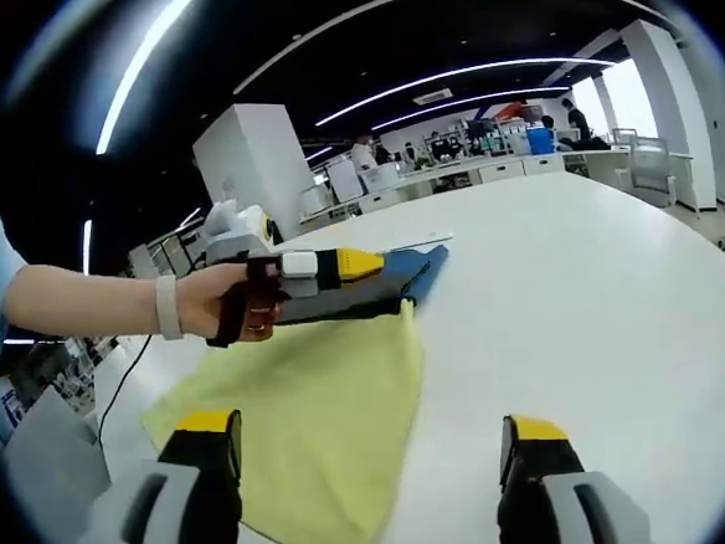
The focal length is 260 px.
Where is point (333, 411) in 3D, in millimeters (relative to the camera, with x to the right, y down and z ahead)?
(-21, 99, 167)

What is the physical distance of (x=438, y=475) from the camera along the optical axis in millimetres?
99

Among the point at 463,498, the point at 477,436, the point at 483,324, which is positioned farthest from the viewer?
the point at 483,324

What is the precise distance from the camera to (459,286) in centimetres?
27.2

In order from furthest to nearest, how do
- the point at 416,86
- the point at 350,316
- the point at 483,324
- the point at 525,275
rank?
1. the point at 416,86
2. the point at 350,316
3. the point at 525,275
4. the point at 483,324

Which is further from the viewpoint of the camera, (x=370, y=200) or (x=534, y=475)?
(x=370, y=200)

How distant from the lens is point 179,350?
1.381 ft

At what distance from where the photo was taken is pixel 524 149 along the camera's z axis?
196.7 centimetres

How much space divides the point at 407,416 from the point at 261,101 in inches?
151.88

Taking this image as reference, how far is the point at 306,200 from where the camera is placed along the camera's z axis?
8.573 feet

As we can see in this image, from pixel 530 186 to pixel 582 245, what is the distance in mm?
477

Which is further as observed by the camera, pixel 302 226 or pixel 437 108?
pixel 437 108

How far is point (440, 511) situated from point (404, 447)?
0.046 m

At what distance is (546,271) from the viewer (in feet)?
0.745

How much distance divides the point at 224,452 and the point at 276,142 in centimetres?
328.3

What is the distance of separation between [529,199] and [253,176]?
8.923 ft

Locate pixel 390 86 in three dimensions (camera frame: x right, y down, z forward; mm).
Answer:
(474, -3319, 3795)

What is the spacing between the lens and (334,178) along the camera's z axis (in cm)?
237.9

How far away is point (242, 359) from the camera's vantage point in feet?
0.956

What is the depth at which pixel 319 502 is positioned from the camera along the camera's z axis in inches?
3.94

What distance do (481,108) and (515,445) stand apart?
6.785 metres

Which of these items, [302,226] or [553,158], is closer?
[553,158]

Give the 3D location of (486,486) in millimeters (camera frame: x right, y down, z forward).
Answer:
(59, 100, 82)
